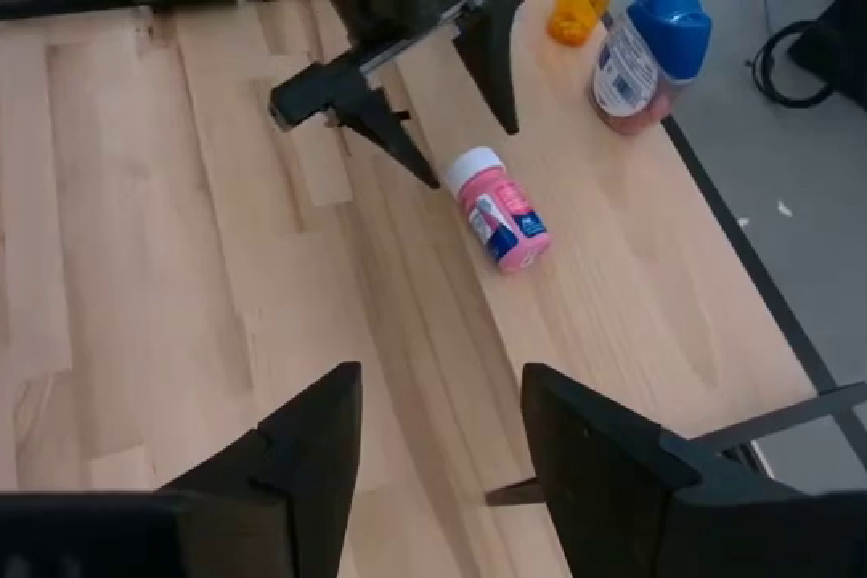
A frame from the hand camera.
Query: Whats the length of the pink bottle at column 508, row 225
Answer in a sentence.
Result: The longest side of the pink bottle at column 508, row 225 is approximately 3.2 inches.
Query: i need the depth for the pink bottle at column 508, row 225
Answer in a sentence.
Result: The camera is separated from the pink bottle at column 508, row 225 by 12.7 inches.
Query: how wide the pink bottle at column 508, row 225 is? Answer in a sentence.
Result: A grasp on the pink bottle at column 508, row 225 requires a jaw opening of about 1.5 inches.
Query: How far away from the viewer does the white cap at column 479, row 159 sit? Answer in a sentence.
Result: The range from the camera to the white cap at column 479, row 159 is 13.2 inches.
Query: What's the as-the-crow-flies distance from the pink bottle at column 508, row 225 to the white cap at column 479, row 159? Answer in a sentence.
Result: The distance of the pink bottle at column 508, row 225 from the white cap at column 479, row 159 is about 1.9 inches.
